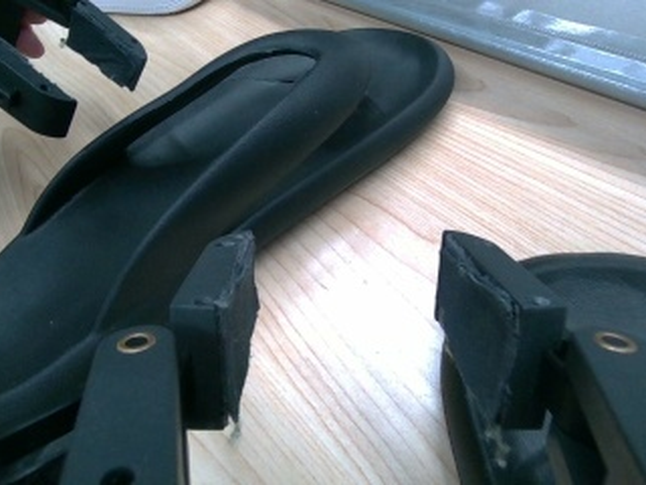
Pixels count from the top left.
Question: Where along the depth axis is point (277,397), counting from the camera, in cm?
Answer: Roughly 16.3 cm from the viewpoint.

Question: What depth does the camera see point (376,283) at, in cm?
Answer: 18.3 cm.

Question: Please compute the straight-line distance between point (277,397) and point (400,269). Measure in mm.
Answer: I get 71 mm.

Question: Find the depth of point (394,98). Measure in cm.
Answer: Estimated at 22.0 cm.

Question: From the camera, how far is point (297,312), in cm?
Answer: Somewhere near 18.3 cm.

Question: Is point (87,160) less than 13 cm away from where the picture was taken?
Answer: No

